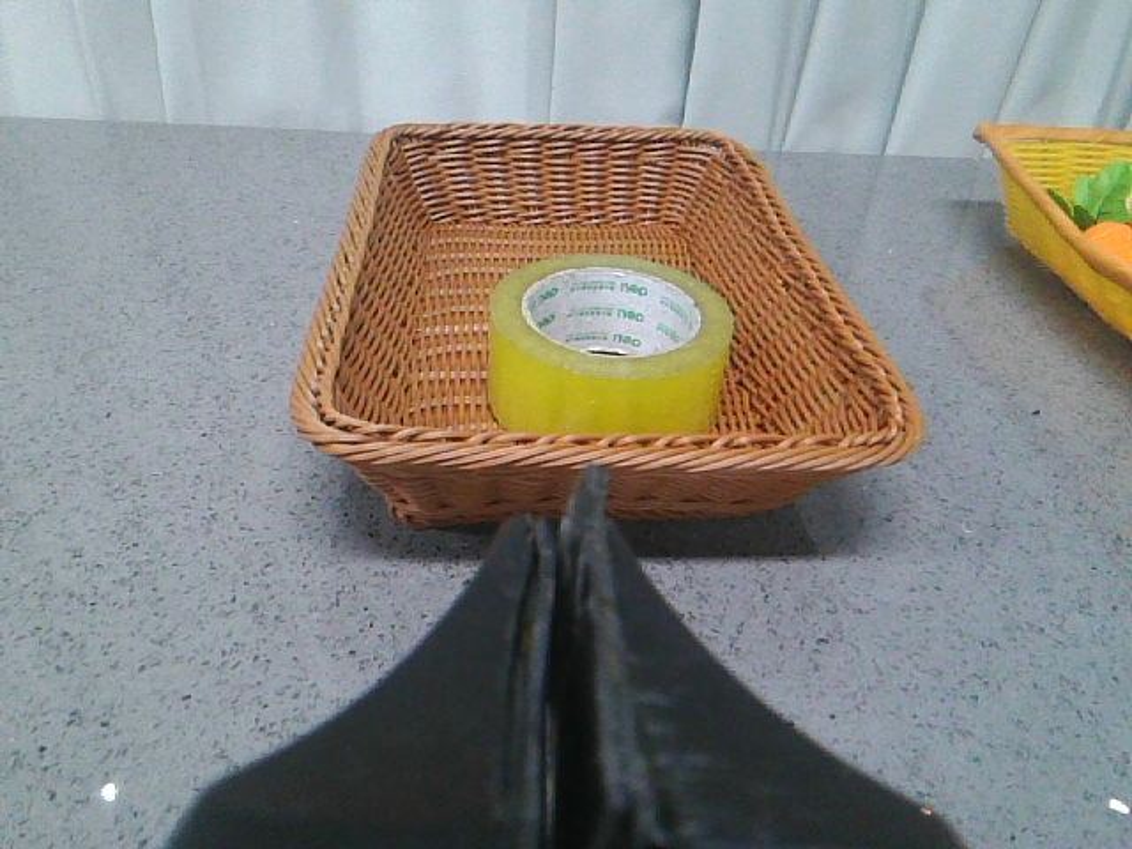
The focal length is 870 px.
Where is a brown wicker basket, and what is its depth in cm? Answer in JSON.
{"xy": [405, 450], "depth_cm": 29.8}
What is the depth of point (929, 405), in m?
0.460
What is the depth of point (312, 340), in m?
0.349
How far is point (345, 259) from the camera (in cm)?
41.5
